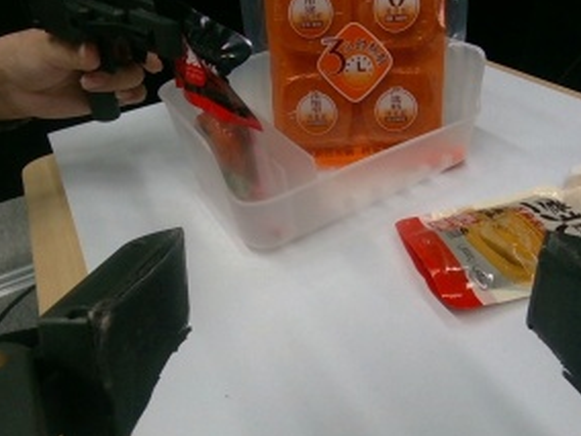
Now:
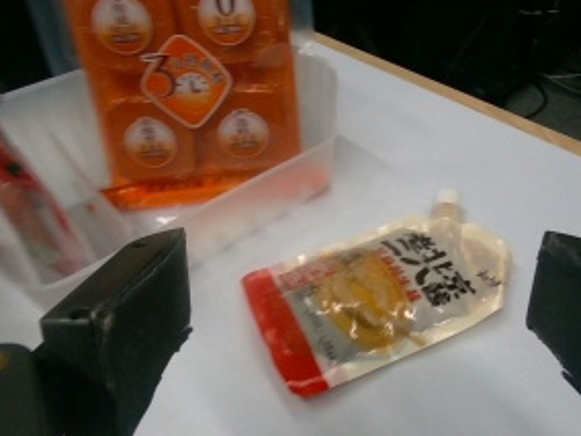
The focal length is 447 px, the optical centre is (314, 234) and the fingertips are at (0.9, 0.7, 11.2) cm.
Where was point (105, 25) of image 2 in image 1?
[297, 14]
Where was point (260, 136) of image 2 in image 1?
[410, 111]
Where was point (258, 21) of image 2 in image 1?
[422, 12]
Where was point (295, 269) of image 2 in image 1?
[443, 218]
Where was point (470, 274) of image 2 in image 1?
out of view
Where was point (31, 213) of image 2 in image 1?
[242, 152]
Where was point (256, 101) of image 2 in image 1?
[410, 81]
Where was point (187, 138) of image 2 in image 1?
[347, 110]
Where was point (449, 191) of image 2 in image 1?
out of view
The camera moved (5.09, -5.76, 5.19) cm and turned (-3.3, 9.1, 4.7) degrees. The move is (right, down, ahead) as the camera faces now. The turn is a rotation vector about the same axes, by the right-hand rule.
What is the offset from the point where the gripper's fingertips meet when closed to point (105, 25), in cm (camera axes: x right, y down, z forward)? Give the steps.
Same point in image 1: (297, 14)
Lens distortion: small
With the camera's turn undone = (297, 14) rotated by (3.3, -9.1, -4.7) degrees = (203, -19)
Disparity in x = 203 - 105 = 98 px
Pixels from centre = 203 - 314 = -111 px
Depth = (focal length * move right - pixels from centre * move ahead) / disparity = (447 * 5.09 - (-111) * 5.19) / 98 = (2275.23 - (-576.09)) / 98 = 2851.32 / 98 = 29.1 cm
Right of the camera: about -13.8 cm
Down from the camera: about -13.8 cm
Offset = (right, down, depth) - fingertips = (-13.8, -13.8, 29.1) - (0.9, 0.7, 11.2) = (-14.7, -14.5, 17.9) cm
Would the fingertips close on that exact spot? no
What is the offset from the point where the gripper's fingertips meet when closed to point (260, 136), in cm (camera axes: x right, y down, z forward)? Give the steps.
Same point in image 1: (410, 111)
Lens distortion: small
With the camera's turn undone = (410, 111) rotated by (3.3, -9.1, -4.7) degrees = (327, 81)
Disparity in x = 327 - 260 = 67 px
Pixels from centre = 327 - 314 = 13 px
Depth = (focal length * move right - pixels from centre * move ahead) / disparity = (447 * 5.09 - 13 * 5.19) / 67 = (2275.23 - 67.47) / 67 = 2207.76 / 67 = 33.0 cm
Right of the camera = (x - centre x) * depth / focal length = (260 - 314) * 33.0 / 447 = -4.0 cm
Down from the camera = (y - centre y) * depth / focal length = (136 - 234) * 33.0 / 447 = -7.2 cm
Offset = (right, down, depth) - fingertips = (-4.0, -7.2, 33.0) - (0.9, 0.7, 11.2) = (-4.9, -7.9, 21.8) cm
Would the fingertips close on that exact spot? no
